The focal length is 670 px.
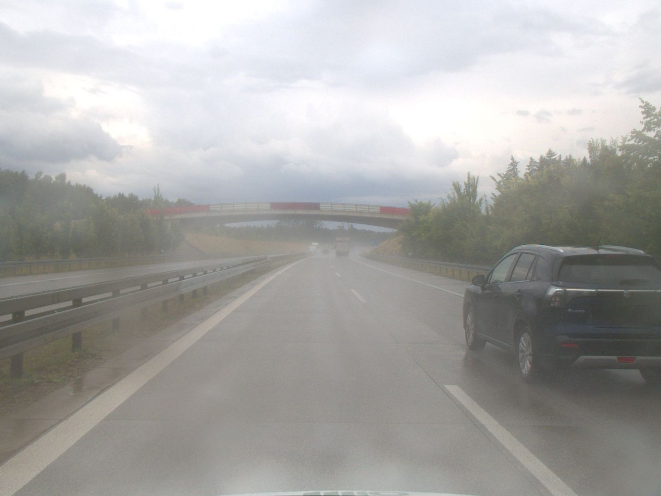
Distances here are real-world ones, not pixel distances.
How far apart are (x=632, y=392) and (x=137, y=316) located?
11155 millimetres

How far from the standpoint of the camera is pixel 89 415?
5.98 m

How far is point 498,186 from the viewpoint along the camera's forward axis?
1632 inches

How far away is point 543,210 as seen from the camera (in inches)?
1311

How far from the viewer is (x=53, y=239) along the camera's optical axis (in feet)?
159

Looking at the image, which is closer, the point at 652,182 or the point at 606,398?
the point at 606,398

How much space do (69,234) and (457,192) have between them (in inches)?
1190

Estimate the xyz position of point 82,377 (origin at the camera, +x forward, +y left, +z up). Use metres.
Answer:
(7.93, 2.96, -1.47)

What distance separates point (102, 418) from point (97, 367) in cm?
279

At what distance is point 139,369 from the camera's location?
8.12 metres

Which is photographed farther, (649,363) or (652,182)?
(652,182)

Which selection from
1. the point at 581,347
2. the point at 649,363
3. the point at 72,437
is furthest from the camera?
the point at 581,347

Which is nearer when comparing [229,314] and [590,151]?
[229,314]

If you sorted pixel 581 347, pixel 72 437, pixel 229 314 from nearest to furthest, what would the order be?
pixel 72 437 → pixel 581 347 → pixel 229 314

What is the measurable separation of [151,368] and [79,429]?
9.09 feet

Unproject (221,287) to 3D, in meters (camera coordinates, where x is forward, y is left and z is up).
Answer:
(25.59, 4.20, -1.43)

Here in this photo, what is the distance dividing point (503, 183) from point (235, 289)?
23.0 meters

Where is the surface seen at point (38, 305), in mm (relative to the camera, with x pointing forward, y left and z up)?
(7936, 3496, -658)

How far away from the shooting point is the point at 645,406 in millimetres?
5600

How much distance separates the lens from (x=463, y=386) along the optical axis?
772 cm

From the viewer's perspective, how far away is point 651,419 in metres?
5.63

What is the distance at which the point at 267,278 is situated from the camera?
3324cm

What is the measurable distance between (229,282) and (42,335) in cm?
2009
